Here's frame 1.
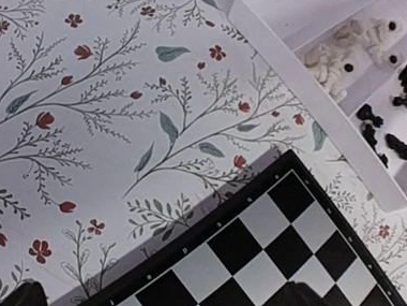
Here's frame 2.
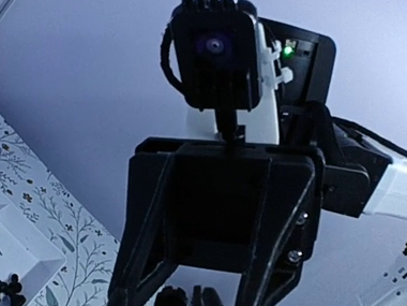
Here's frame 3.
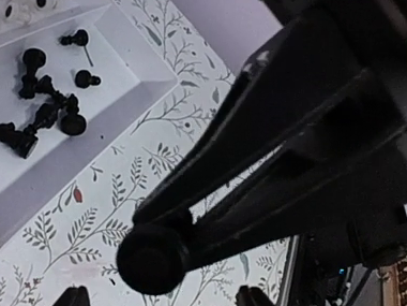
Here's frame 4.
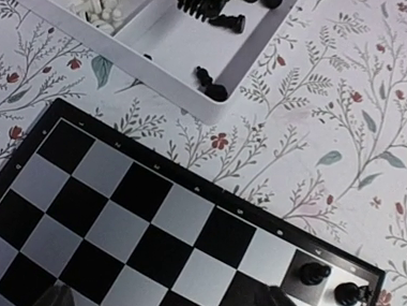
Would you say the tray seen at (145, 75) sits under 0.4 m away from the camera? Yes
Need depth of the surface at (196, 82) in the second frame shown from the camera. 0.159 m
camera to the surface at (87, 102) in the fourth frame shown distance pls 0.277 m
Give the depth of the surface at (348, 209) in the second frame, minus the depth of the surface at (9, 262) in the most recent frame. 0.053 m
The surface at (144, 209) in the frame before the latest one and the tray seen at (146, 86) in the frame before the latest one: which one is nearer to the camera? The surface at (144, 209) in the frame before the latest one
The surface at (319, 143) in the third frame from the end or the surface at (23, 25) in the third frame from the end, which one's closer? The surface at (319, 143) in the third frame from the end
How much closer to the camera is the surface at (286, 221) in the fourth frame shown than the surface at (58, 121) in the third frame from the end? 0.377 m
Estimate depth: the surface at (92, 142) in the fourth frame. 0.249 m
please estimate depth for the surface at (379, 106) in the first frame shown 0.369 m
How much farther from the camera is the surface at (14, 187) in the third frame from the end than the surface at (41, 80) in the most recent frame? 0.210 m
